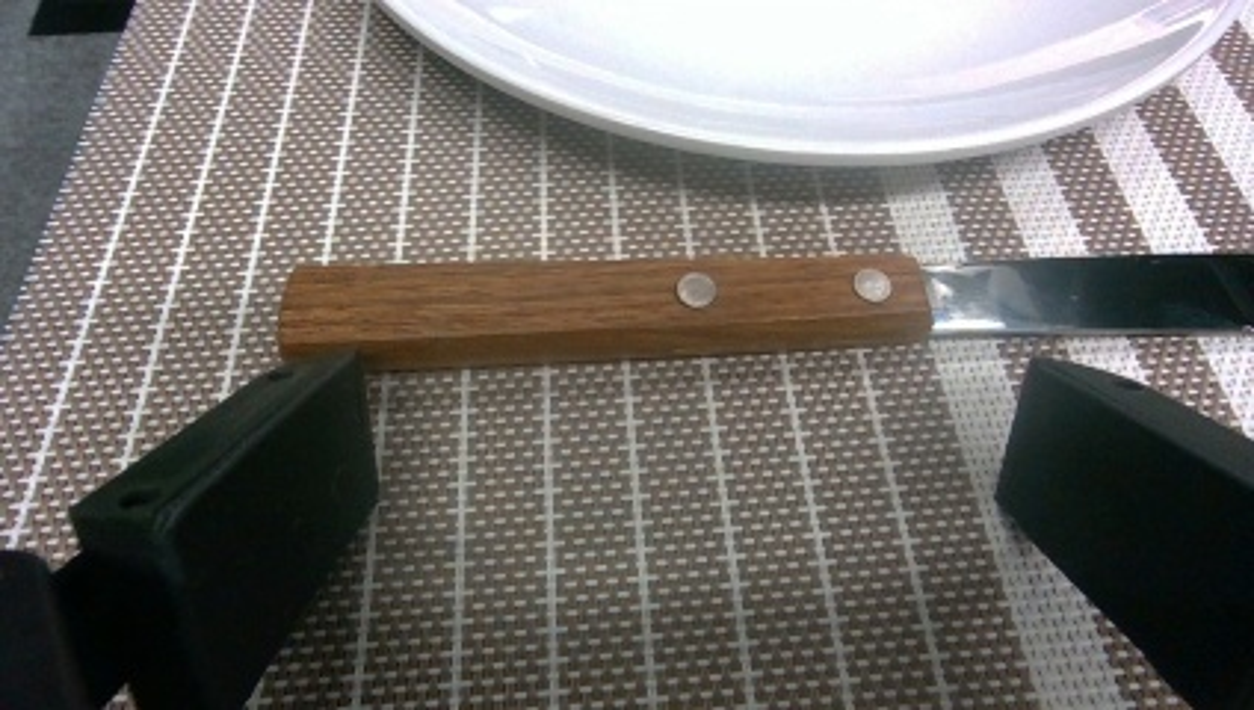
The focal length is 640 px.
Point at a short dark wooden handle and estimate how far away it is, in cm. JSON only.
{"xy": [424, 318], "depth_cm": 9.3}
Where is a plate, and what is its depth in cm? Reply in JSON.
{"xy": [838, 81], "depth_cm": 12.7}
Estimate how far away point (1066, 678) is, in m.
0.084
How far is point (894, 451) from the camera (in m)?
0.097
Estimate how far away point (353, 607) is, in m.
0.087
